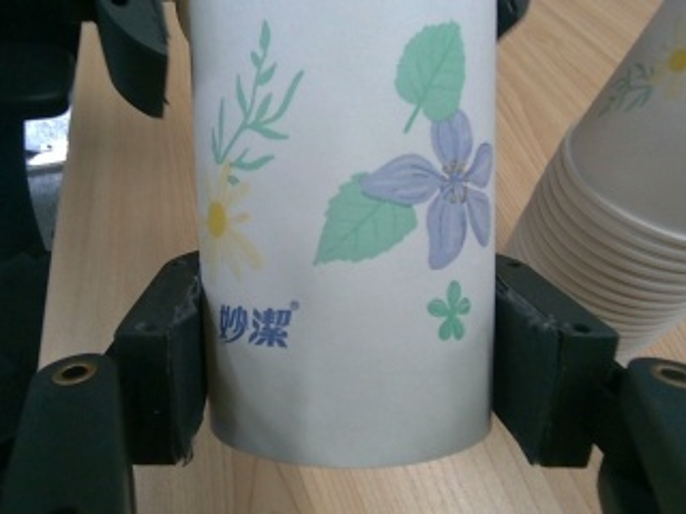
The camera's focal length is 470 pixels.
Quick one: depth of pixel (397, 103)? Roughly 0.07 m from the viewpoint.
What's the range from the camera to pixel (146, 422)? The depth is 0.07 m.
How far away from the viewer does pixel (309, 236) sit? The depth is 0.07 m.
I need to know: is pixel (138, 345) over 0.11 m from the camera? No
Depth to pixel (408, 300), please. Its depth is about 0.07 m.
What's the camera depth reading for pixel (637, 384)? That's 0.07 m.
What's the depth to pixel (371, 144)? That's 0.07 m.
